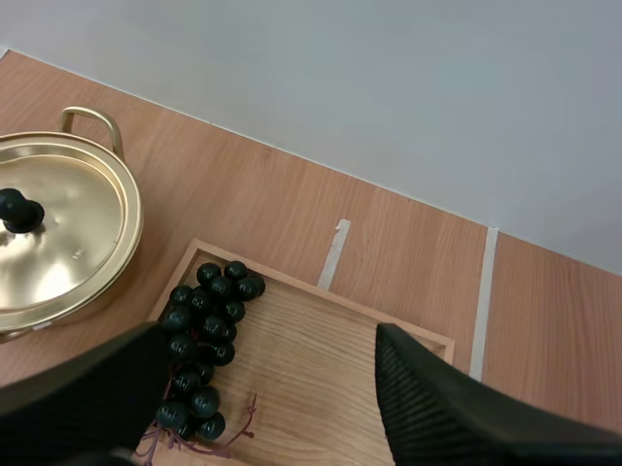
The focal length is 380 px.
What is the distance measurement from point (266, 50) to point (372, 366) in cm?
29.6

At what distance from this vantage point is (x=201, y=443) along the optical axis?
0.934ft

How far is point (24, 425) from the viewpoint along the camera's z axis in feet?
0.20

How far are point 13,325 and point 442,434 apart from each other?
293mm

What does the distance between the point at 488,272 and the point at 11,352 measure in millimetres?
455

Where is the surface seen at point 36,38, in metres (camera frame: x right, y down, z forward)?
(-0.308, -0.221, 0.415)

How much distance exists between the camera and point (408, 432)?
0.09 meters

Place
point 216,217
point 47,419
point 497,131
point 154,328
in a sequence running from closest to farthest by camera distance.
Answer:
point 47,419
point 154,328
point 497,131
point 216,217

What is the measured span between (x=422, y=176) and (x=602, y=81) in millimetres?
171

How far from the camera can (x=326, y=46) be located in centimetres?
30.5

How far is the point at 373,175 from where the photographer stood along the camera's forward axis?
1.397 feet

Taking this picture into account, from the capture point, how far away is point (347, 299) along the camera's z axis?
1.134ft

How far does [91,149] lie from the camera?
32.0cm

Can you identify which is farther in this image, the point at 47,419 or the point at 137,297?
the point at 137,297

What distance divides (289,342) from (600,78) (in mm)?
310

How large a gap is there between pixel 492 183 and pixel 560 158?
6.4 cm

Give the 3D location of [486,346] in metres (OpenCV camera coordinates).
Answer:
(0.171, 0.108, 0.370)

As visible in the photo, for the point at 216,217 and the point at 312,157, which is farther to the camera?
the point at 312,157

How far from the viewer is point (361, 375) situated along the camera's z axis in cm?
33.3

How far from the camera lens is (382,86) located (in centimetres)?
32.2

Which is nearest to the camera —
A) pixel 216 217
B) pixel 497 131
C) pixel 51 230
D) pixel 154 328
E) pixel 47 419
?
pixel 47 419

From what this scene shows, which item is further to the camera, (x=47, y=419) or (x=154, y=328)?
(x=154, y=328)

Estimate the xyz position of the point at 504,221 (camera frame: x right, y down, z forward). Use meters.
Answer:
(0.213, -0.017, 0.418)
